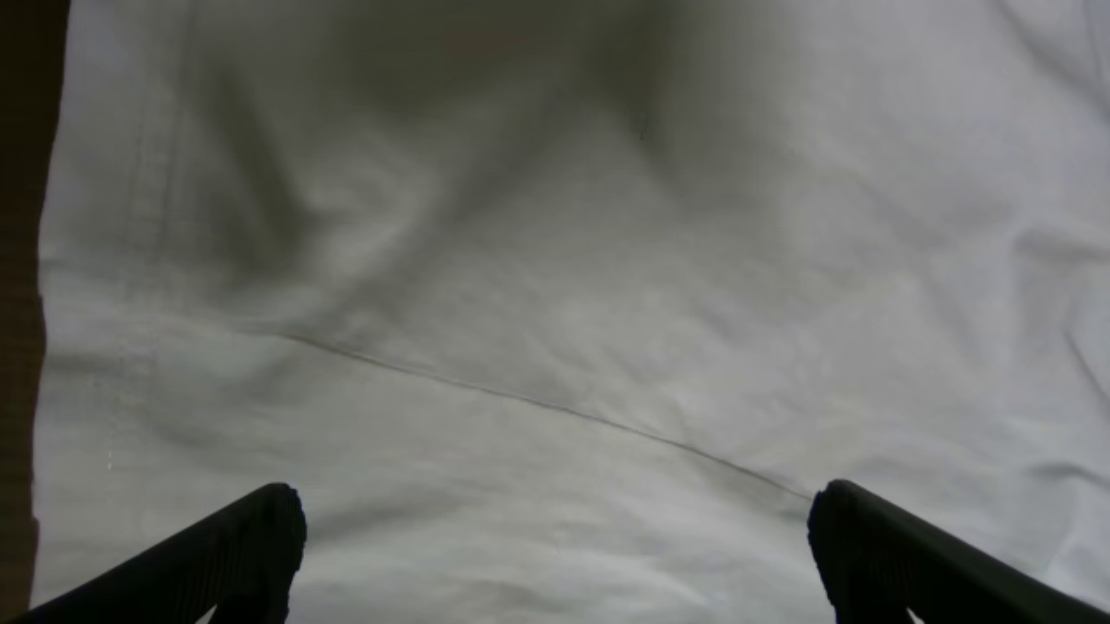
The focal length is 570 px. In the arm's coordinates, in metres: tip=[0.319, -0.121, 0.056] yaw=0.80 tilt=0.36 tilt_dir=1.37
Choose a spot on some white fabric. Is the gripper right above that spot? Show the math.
White fabric: at (545, 271)
Going straight down, the gripper lands at: (482, 376)
Error right in the image ≈ 0.017 m
Error up in the image ≈ 0.029 m
Image right, in the arm's axes = (cos(yaw), sin(yaw)) = (cos(0.80), sin(0.80)) = (0.697, 0.717)
Image up, in the arm's axes = (-sin(yaw), cos(yaw)) = (-0.717, 0.697)
Move = error right * image right + error up * image up = 0.017 * (0.697, 0.717) + 0.029 * (-0.717, 0.697) = (-0.009, 0.032) m
Goal = tip + move = (0.319, -0.121) + (-0.009, 0.032) = (0.310, -0.089) m
Distance to move = sqrt((-0.009)^2 + 0.032^2) = 0.033 m
Lined up (within 0.02 m)? 0.033 >= 0.02, so no
